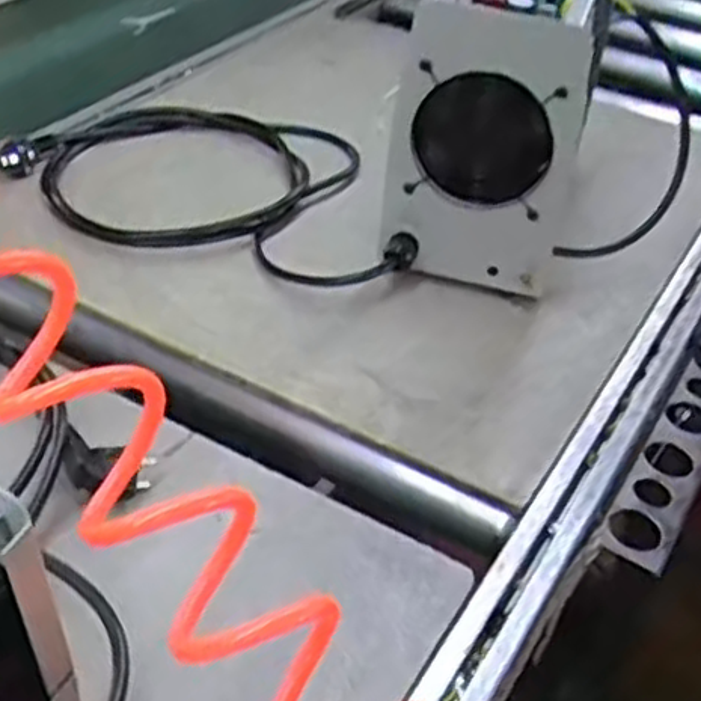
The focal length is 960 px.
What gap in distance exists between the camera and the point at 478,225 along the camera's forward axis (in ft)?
2.64

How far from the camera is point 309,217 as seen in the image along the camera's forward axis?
0.93 meters

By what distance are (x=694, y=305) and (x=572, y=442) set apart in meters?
0.24

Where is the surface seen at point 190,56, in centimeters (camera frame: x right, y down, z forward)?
(-20.4, -37.4, 124.9)

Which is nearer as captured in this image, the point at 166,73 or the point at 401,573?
the point at 401,573

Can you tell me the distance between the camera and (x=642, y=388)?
78.5 cm

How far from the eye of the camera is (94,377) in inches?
14.58

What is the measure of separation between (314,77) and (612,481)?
77.4 centimetres

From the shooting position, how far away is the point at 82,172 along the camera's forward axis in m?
0.96

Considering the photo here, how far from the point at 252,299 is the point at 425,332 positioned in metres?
0.15

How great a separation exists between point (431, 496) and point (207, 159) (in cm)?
47.5

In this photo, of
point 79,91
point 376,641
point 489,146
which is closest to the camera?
point 376,641

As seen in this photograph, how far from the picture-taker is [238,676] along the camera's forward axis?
1.712 feet

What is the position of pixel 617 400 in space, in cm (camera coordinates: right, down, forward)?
(21.8, 4.1, 78.3)

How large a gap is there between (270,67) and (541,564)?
2.763 ft

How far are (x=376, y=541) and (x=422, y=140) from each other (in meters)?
0.35

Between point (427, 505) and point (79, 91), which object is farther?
point (79, 91)

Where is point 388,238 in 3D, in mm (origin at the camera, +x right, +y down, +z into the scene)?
(34, -99, 864)

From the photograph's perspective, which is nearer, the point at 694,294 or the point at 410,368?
the point at 410,368

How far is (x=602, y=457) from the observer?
2.389 feet

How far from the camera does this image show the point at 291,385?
753 mm

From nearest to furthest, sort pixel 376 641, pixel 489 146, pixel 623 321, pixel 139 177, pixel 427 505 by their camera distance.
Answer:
pixel 376 641 < pixel 427 505 < pixel 489 146 < pixel 623 321 < pixel 139 177

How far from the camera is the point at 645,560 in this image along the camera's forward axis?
0.68 m
